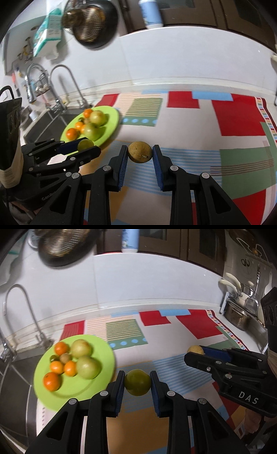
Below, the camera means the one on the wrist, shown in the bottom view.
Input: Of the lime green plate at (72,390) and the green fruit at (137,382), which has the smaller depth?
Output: the green fruit
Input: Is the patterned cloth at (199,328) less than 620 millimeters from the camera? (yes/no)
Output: yes
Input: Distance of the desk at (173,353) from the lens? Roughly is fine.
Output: around 264 millimeters
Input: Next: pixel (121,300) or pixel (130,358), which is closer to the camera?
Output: pixel (130,358)
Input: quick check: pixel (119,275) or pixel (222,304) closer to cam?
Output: pixel (119,275)
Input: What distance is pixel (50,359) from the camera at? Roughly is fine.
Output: around 198 millimeters
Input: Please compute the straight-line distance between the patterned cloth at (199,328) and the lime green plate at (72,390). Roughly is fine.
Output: around 449 millimeters
